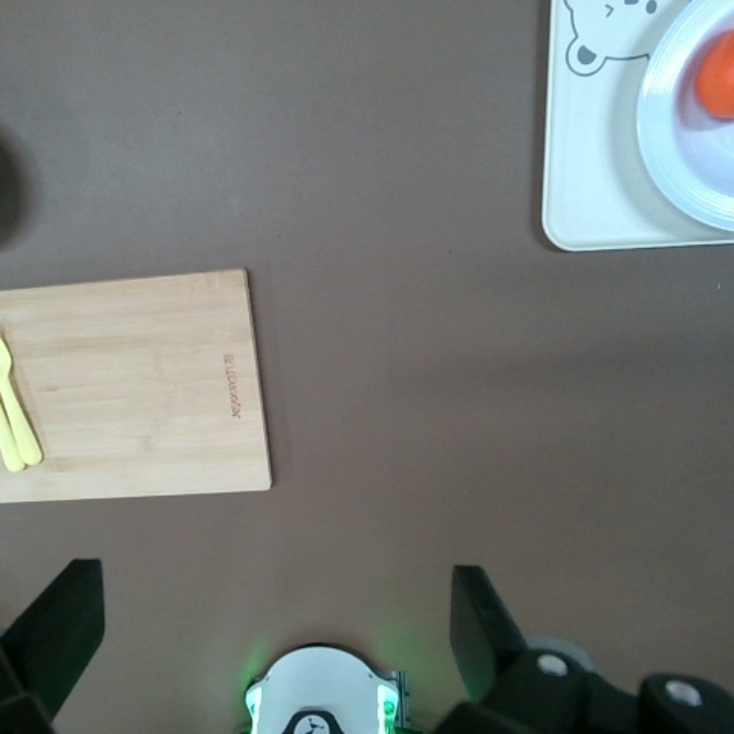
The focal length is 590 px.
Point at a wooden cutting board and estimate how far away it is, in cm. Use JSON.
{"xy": [135, 375], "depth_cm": 61.9}
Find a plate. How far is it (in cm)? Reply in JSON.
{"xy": [727, 172], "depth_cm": 54.2}
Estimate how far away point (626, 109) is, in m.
0.533
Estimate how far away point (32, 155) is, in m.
0.576
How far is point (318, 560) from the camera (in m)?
0.682
